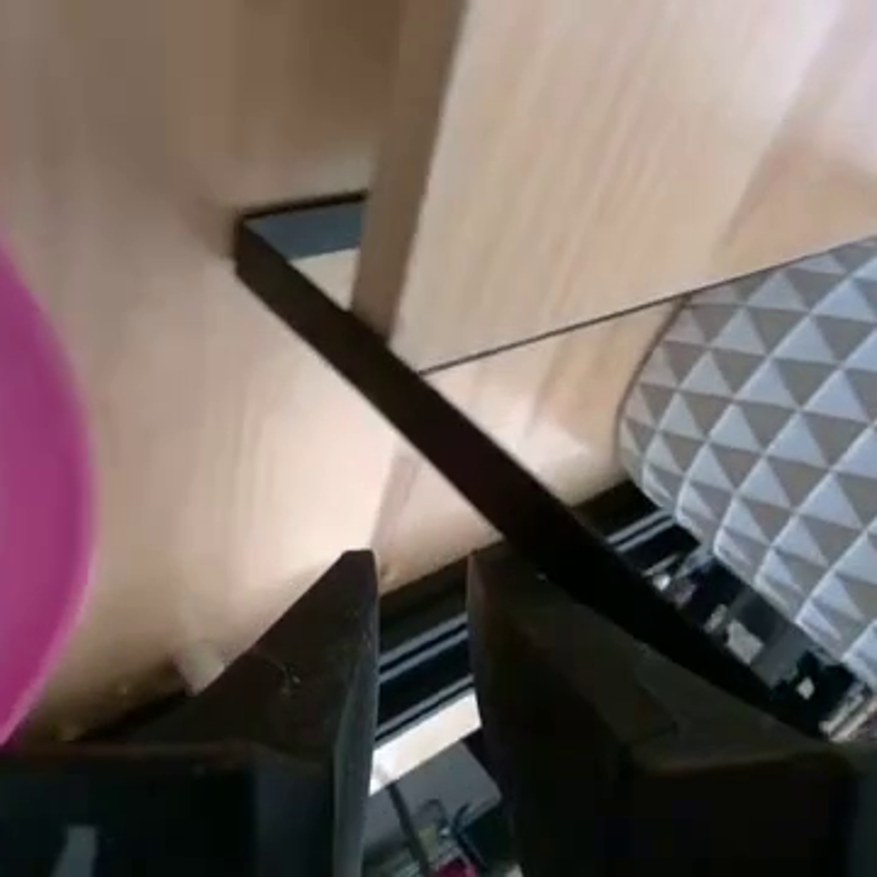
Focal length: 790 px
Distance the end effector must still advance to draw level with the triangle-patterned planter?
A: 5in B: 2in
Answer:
A: 5in
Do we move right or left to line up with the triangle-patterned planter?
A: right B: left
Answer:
A: right
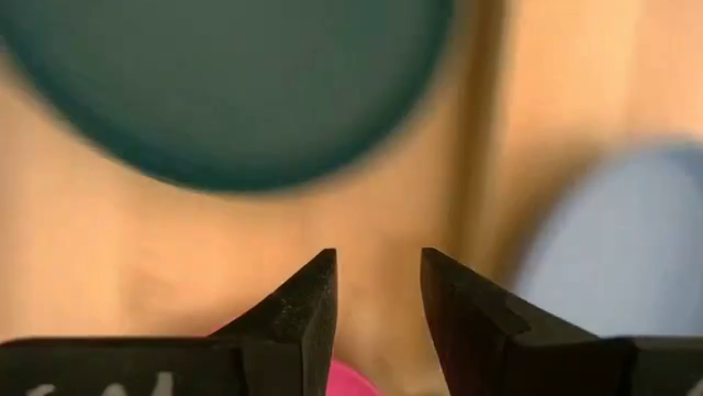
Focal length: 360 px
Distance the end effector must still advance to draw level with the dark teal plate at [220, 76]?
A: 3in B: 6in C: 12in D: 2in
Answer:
A: 3in
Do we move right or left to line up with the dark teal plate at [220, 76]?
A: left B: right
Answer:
A: left
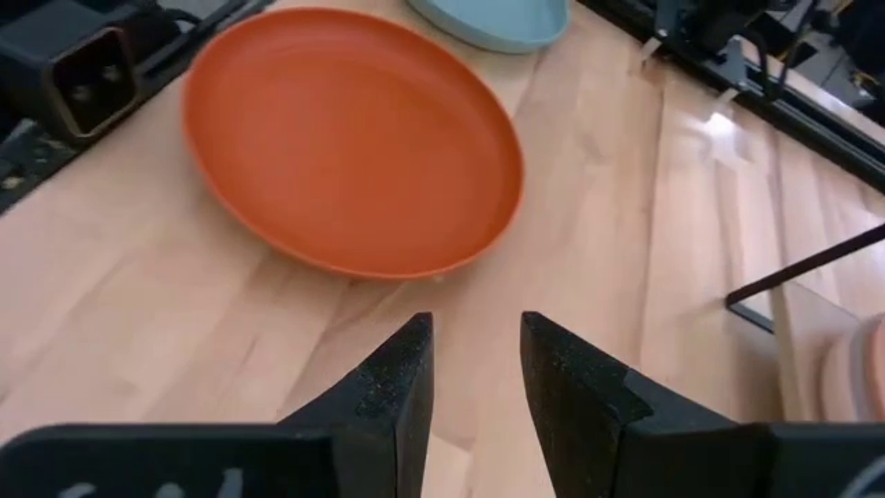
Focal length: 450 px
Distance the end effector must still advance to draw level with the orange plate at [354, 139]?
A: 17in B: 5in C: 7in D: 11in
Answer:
C: 7in
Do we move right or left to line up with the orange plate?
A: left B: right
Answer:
A: left
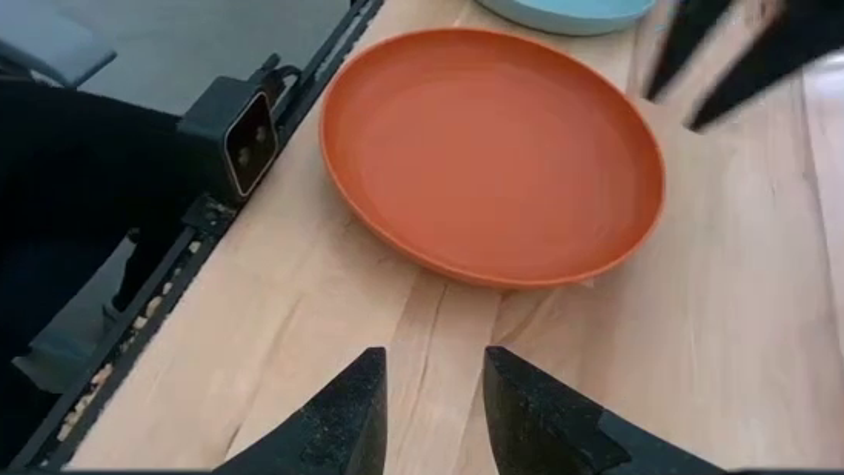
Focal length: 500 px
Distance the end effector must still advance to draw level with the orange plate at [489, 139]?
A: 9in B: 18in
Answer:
A: 9in
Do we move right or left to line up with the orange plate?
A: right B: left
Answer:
A: right
